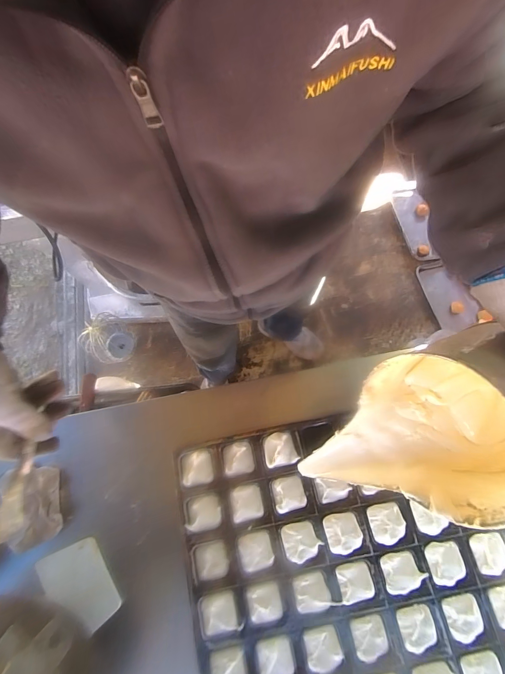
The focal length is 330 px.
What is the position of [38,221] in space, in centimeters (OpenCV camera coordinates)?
(-16.5, -8.9, 25.2)

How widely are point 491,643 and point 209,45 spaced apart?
2.272 feet

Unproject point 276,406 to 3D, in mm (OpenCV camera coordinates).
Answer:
(56, 163, 771)

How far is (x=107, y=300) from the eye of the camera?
4.151 feet

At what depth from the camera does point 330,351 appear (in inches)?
52.07

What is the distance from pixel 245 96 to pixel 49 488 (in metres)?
0.588

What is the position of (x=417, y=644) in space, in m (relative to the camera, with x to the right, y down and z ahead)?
(0.217, 0.405, 0.430)

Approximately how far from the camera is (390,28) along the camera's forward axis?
164 mm

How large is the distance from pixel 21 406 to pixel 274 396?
0.514 meters

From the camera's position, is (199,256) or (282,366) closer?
(199,256)

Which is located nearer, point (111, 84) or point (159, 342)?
point (111, 84)

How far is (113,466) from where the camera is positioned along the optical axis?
22.21 inches

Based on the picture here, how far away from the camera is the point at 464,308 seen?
4.100 ft

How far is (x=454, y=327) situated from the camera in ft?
4.097

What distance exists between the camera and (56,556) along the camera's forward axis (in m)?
0.495

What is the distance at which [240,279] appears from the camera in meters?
0.295

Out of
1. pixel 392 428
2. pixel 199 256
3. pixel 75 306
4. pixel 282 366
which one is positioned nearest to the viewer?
pixel 199 256

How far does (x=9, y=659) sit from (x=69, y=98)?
1.462 ft

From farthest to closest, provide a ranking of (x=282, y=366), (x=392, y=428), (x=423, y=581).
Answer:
1. (x=282, y=366)
2. (x=423, y=581)
3. (x=392, y=428)

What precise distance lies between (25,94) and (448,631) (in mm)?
682

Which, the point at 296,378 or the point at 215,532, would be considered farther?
the point at 296,378

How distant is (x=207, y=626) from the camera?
0.442 metres

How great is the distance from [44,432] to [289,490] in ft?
1.125
